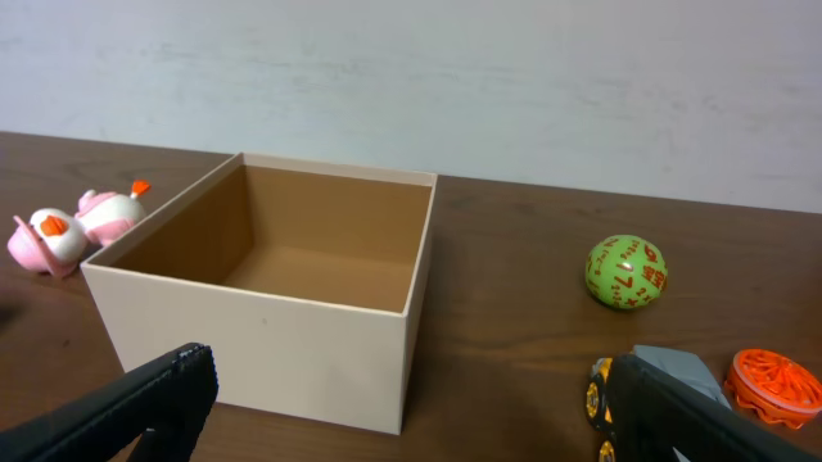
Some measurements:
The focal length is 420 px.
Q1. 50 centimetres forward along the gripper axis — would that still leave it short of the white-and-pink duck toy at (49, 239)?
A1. no

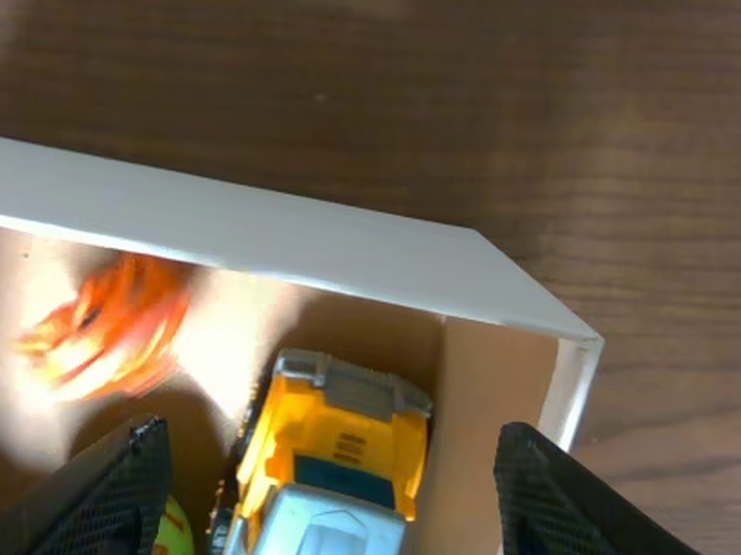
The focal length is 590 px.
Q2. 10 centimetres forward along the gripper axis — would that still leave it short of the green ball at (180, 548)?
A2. no

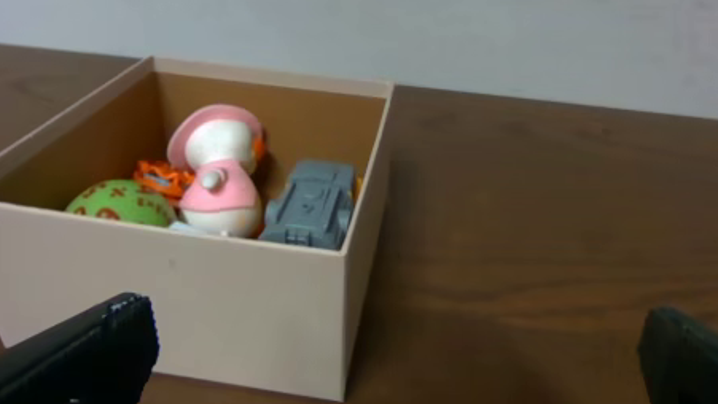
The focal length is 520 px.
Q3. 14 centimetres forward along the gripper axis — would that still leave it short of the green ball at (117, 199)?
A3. yes

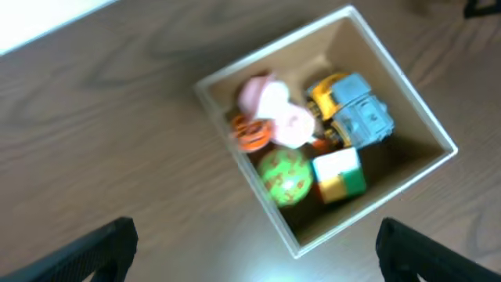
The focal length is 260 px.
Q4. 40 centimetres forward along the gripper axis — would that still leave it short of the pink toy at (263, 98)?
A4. no

